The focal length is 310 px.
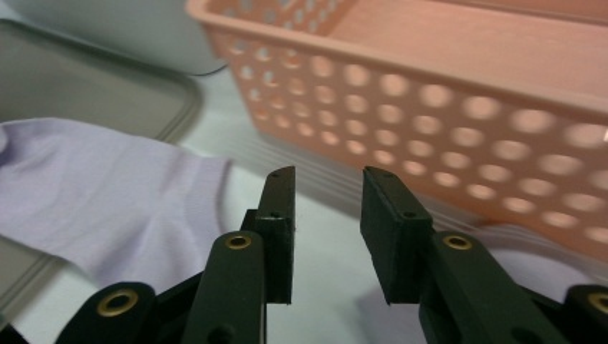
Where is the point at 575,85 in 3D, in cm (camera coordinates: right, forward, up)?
(16.9, 19.2, 5.4)

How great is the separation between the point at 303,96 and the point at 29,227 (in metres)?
0.168

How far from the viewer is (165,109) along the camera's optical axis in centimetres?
22.4

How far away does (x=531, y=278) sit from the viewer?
0.362 ft

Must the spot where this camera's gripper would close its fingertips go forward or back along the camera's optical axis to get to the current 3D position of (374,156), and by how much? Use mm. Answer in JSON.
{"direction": "forward", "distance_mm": 44}

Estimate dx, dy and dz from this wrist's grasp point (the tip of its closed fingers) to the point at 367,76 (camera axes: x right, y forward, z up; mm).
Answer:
(15, 4, 42)

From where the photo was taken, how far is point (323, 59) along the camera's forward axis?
0.121m

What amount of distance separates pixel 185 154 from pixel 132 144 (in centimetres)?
3.4

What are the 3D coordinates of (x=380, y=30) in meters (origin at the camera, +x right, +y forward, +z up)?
(0.062, 0.246, 0.112)

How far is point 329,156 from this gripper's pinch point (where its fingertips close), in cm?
6.9

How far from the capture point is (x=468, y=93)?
10.0cm

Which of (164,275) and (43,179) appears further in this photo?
(43,179)

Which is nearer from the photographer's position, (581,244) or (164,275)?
(581,244)

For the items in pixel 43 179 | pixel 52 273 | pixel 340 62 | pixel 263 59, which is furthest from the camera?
pixel 43 179

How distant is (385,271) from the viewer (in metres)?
0.082

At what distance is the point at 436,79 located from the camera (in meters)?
0.101

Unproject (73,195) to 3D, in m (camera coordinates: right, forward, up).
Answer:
(-0.134, 0.181, -0.014)

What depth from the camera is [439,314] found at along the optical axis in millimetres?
67

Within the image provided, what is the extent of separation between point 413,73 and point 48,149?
0.228 meters

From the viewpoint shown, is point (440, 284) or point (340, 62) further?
point (340, 62)

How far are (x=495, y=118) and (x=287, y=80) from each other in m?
0.085

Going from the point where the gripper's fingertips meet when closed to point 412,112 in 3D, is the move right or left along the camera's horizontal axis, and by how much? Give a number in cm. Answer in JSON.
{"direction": "right", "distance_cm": 3.3}

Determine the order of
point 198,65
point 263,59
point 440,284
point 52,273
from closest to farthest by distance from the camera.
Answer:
1. point 440,284
2. point 263,59
3. point 52,273
4. point 198,65

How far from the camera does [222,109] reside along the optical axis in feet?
0.719

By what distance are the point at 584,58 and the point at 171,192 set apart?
0.278 meters

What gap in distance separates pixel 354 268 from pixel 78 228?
0.486 feet

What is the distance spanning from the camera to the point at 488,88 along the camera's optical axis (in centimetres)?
9.3
